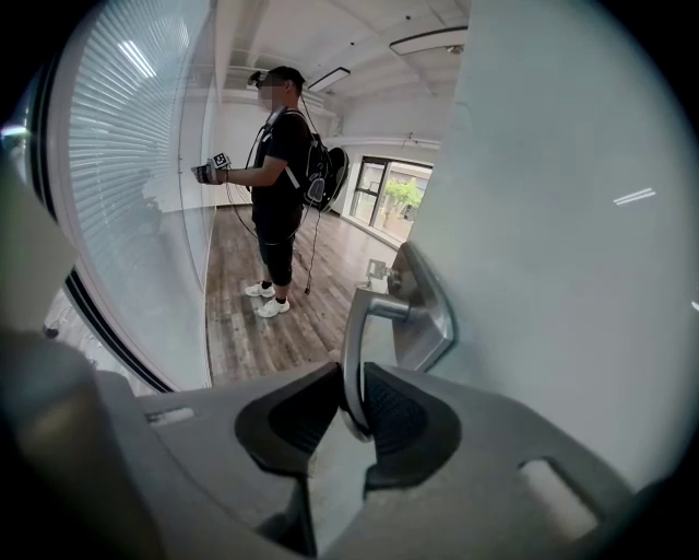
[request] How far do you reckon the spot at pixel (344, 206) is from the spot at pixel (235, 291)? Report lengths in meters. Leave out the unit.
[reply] 3.604
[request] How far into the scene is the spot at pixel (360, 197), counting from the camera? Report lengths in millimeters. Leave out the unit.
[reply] 4083
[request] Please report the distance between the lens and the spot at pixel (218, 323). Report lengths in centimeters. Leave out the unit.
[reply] 112.9
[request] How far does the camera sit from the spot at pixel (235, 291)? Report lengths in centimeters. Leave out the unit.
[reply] 144.9
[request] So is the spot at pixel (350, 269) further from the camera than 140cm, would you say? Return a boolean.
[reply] True
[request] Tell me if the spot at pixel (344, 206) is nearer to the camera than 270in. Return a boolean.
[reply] True
